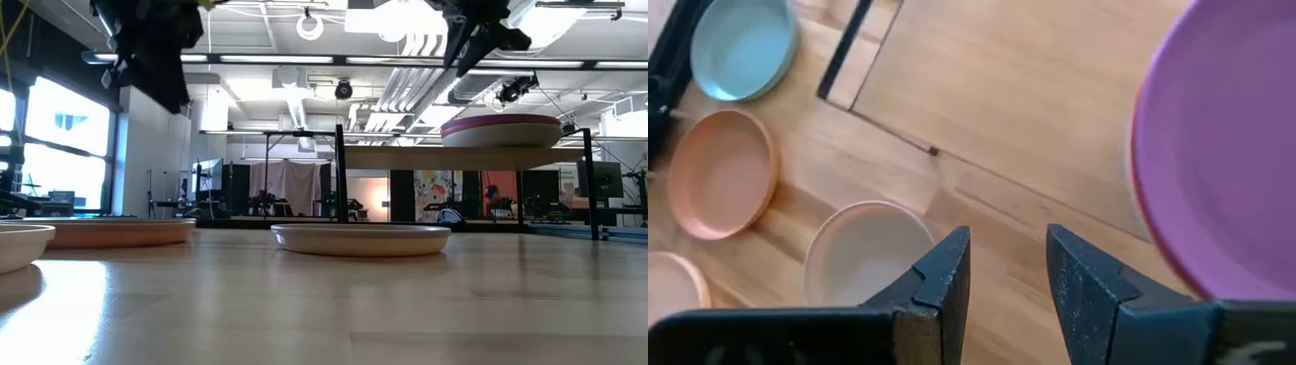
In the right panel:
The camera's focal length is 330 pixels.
Distance of the purple plate at [1221, 151] from the lens?
Approx. 16.7 centimeters.
Estimate the left/right move needed to align the gripper with the purple plate at [1221, 151].
11.4 centimeters to the right.
up/down in my cam frame to face the purple plate at [1221, 151]
Up.
